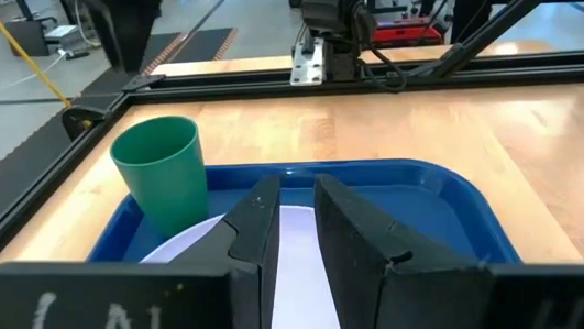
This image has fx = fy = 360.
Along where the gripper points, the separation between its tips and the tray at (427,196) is 0.22 m.
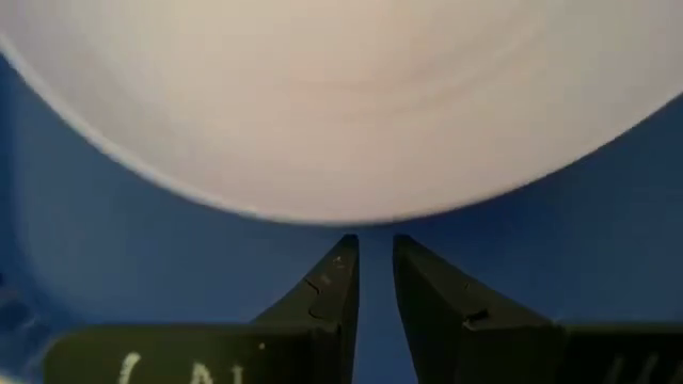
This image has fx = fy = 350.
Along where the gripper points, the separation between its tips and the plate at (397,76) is 0.03 m.
